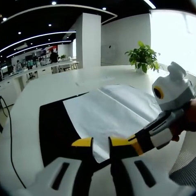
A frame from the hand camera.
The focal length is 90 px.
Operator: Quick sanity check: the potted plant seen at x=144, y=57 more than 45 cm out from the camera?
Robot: Yes.
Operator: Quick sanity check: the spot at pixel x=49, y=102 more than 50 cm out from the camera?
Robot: No.
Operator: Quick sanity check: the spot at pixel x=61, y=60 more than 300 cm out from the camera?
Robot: Yes.
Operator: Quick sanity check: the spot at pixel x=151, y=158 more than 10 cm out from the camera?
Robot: Yes.
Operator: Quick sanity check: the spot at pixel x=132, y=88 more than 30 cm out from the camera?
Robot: Yes.
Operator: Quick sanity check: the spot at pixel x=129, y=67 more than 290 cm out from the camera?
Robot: No.
